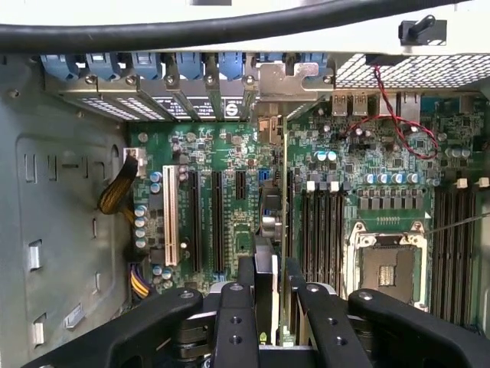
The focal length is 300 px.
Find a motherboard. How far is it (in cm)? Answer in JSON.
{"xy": [366, 198], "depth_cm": 27.0}
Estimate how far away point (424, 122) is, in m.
0.27
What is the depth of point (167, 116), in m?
0.24
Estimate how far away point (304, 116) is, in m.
0.27
